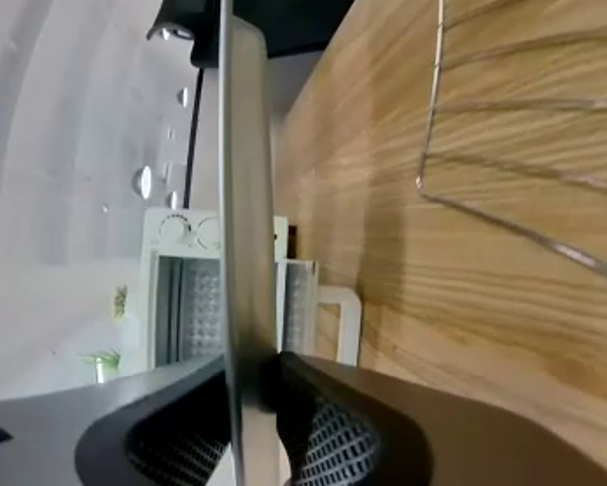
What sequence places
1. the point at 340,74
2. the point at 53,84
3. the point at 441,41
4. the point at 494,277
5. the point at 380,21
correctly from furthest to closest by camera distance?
the point at 53,84, the point at 340,74, the point at 380,21, the point at 441,41, the point at 494,277

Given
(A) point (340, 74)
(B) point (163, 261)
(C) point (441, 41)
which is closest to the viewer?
(C) point (441, 41)

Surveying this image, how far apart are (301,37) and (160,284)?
63.9 cm

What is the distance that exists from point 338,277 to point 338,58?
0.303 metres

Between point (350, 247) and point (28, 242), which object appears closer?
point (350, 247)

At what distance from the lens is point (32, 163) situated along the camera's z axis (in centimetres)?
238.1

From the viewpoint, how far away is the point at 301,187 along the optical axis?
0.478 m

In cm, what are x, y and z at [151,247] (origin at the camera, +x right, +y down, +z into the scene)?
(-24.9, 0.9, 39.2)

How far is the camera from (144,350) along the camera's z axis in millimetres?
380

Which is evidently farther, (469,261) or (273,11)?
(273,11)

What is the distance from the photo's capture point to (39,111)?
2309 mm

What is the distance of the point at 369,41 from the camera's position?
0.252 m

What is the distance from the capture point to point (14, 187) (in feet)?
6.976

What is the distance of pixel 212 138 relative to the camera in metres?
0.670

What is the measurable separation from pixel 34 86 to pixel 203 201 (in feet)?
13.264

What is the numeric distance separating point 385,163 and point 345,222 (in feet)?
0.305

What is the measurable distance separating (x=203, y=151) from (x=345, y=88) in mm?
481

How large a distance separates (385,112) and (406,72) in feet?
0.138

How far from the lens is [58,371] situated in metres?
3.091

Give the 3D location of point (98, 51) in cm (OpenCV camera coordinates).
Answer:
(-355.8, -346.4, 319.3)

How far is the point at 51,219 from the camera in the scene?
9.671 ft

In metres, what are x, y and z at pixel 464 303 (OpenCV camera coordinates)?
(0.096, 0.036, 0.149)

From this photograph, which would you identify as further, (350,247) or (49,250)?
(49,250)
